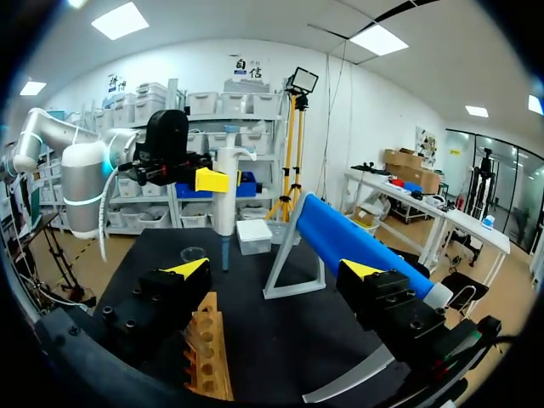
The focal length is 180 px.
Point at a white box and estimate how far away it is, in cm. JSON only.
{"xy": [254, 235], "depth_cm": 56.2}
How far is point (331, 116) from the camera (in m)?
2.39
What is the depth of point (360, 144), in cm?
266.3
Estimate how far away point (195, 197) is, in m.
1.70
